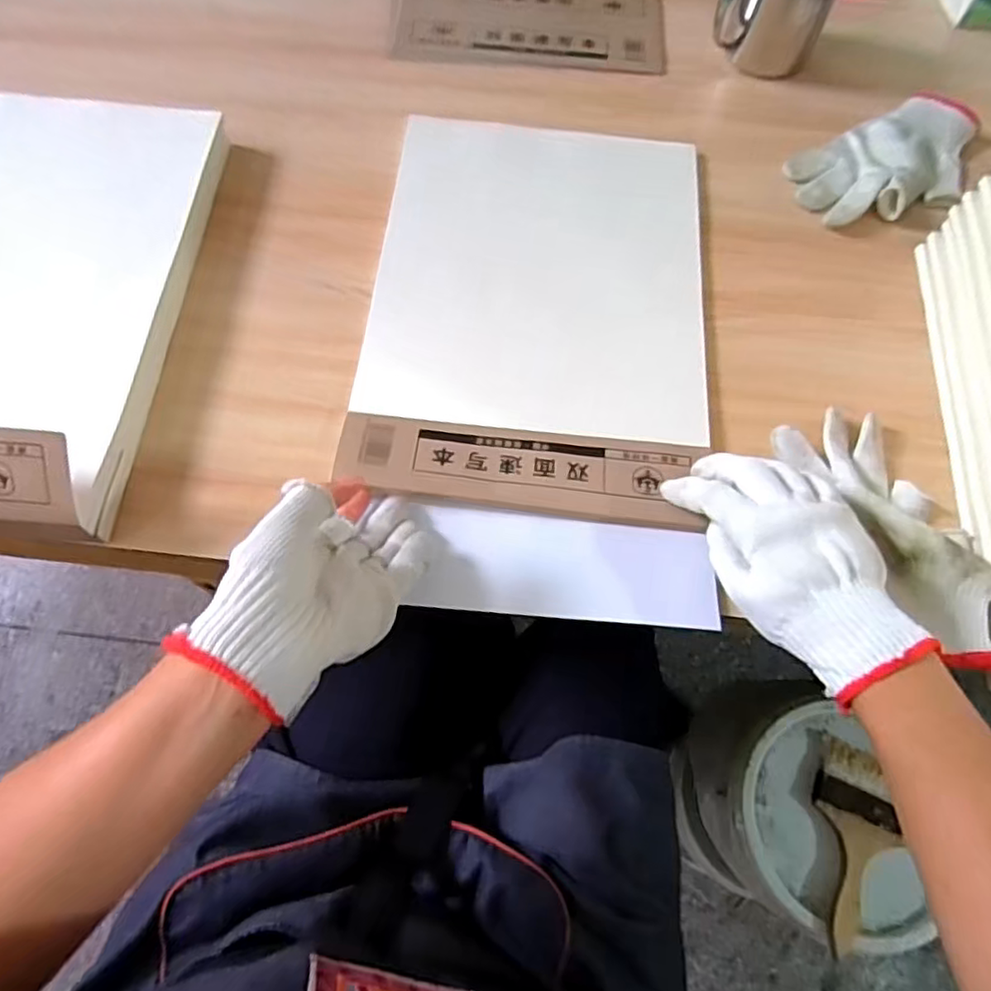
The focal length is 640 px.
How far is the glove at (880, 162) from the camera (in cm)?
58.1
